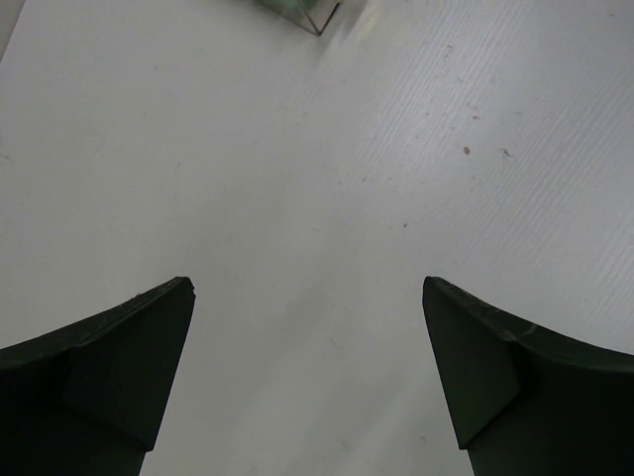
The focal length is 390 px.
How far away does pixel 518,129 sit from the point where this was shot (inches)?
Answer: 10.8 inches
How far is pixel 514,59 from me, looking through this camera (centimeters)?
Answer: 27.4 centimeters
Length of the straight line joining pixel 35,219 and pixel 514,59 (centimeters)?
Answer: 48.4 centimeters
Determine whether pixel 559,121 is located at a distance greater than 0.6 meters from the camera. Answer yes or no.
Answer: no
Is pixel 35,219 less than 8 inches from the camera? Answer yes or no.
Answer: no
